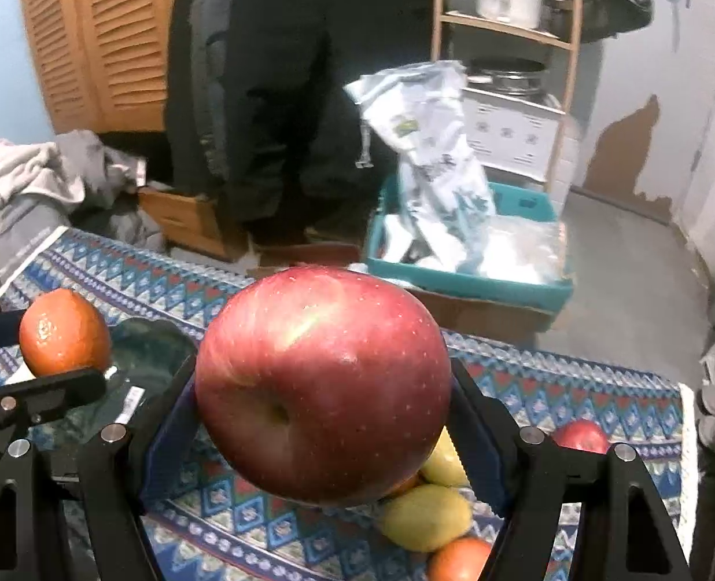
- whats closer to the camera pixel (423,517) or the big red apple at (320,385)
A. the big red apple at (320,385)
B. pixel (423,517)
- A
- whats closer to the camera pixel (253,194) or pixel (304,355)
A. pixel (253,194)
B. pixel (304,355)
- B
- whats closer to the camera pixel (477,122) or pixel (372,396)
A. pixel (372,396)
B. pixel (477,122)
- A
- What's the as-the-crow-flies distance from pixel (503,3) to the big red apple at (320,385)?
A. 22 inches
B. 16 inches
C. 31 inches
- C
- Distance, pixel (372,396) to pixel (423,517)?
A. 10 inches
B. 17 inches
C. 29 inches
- A
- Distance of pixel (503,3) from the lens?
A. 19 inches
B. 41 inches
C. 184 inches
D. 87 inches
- A
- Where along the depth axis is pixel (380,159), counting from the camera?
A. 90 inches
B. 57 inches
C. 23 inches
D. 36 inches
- C
